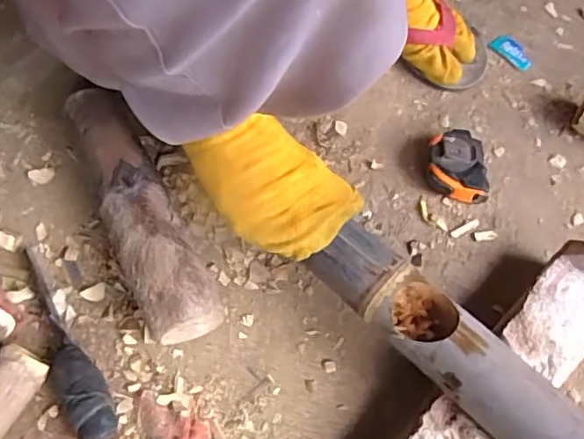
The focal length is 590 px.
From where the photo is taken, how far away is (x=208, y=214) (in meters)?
0.58

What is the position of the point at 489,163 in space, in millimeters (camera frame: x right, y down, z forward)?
(204, -58, 628)

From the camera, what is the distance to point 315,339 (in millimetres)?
548

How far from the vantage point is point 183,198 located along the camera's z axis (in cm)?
59.4

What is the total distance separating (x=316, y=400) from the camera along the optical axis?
525mm

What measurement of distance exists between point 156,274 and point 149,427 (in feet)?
0.44

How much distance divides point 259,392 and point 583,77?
494mm

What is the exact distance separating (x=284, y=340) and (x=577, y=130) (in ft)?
1.25

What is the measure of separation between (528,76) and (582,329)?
0.30 m

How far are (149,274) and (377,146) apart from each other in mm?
278

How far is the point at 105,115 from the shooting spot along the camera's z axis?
555mm

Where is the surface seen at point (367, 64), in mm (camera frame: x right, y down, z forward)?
(29, -62, 239)

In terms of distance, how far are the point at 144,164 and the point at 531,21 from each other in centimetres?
47.8

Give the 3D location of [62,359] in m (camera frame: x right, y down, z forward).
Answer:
(-0.195, 0.119, 0.492)

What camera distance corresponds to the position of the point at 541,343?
494 millimetres

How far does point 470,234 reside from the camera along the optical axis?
0.59 m

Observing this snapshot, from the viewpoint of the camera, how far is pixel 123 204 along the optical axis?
52.1 centimetres

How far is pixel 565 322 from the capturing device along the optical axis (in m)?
0.51
